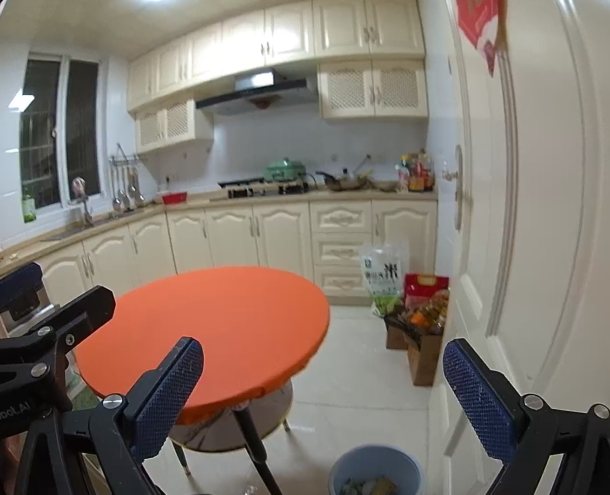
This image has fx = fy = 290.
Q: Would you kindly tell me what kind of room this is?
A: A kitchen
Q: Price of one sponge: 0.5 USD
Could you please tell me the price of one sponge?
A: 0.5 USD
Q: Find the difference in distance from the camera, the point at (221,80) versus the point at (500,108). Report lengths in m.
A: 1.60 metres
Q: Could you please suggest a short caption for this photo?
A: Gripper facing a cream-coloured kitchen
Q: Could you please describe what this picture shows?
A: A robotic gripper's view of a home scene with cream cabinets, a round orange-topped table, a stove with cookware, and bags and boxes on the floor by a white door.
Q: The blue bin at (374,487) vs the rice bag at (382,275): is the first one farther from the camera? Answer yes or no.
A: no
